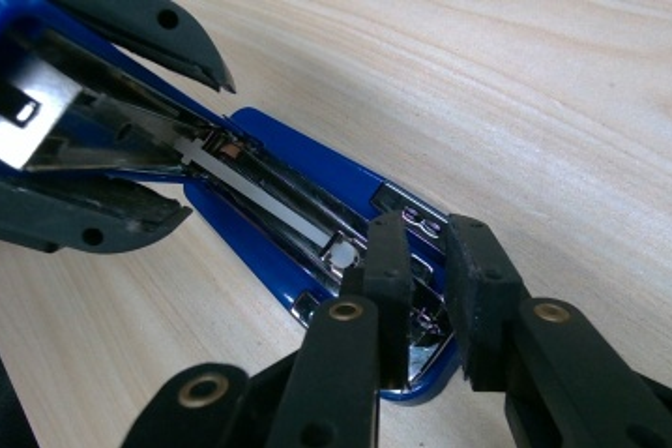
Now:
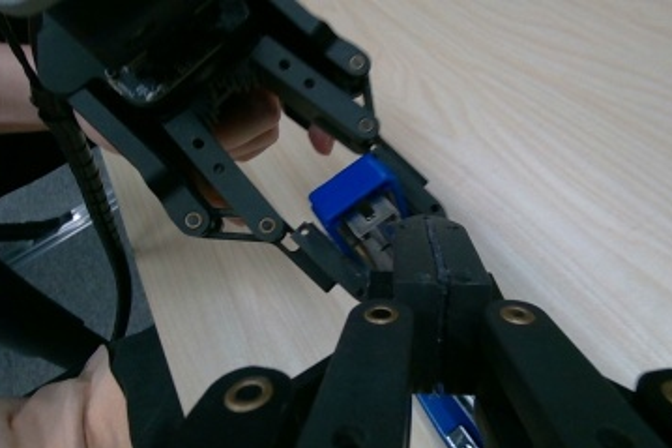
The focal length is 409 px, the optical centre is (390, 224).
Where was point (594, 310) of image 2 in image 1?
[472, 96]
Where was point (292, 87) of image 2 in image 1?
moved
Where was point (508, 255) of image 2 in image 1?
[356, 73]
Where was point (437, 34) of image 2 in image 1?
out of view
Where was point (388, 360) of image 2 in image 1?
on the gripper
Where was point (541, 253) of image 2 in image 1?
[398, 54]
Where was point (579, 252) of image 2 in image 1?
[444, 34]
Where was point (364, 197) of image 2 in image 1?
moved
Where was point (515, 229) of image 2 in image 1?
[362, 38]
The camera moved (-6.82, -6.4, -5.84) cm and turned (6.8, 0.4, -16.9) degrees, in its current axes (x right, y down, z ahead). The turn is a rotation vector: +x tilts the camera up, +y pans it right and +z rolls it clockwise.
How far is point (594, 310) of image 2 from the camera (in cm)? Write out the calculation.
Same point in image 1: (472, 96)
Lens distortion: small
With the camera's turn undone = (472, 96) rotated by (-6.8, -0.4, 16.9) degrees = (493, 175)
Disparity in y = 175 - 310 = -135 px
Pixels from centre = 175 - 224 = -49 px
Depth = (focal length × move down - pixels from centre × move ahead) / disparity = (409 × (-6.4) - (-49) × (-5.84)) / (-135) = (-2617.6 - 286.16) / (-135) = -2903.76 / (-135) = 21.5 cm
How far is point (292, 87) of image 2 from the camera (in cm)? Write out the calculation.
Same point in image 1: it moved, so can't triangulate
Depth ≈ 13.6 cm
